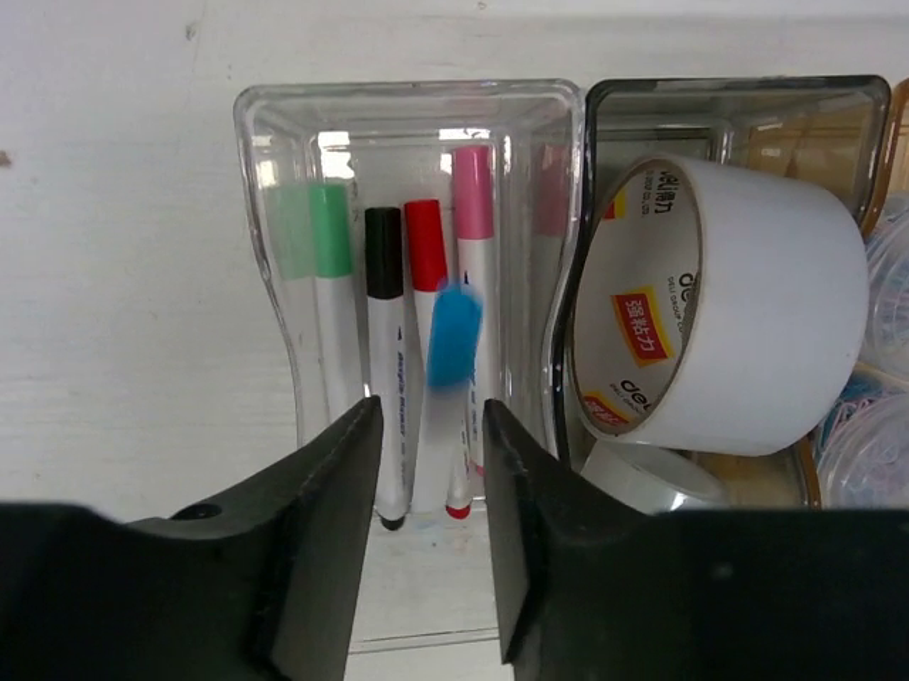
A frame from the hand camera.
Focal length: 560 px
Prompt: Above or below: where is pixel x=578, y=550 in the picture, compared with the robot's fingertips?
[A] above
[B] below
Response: B

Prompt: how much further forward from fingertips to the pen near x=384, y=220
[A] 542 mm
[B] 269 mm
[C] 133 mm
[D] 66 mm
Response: D

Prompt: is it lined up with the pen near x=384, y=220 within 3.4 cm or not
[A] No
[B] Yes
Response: B

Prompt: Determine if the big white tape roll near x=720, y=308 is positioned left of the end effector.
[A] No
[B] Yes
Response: A

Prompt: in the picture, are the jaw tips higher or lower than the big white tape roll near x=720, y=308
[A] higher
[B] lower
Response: B

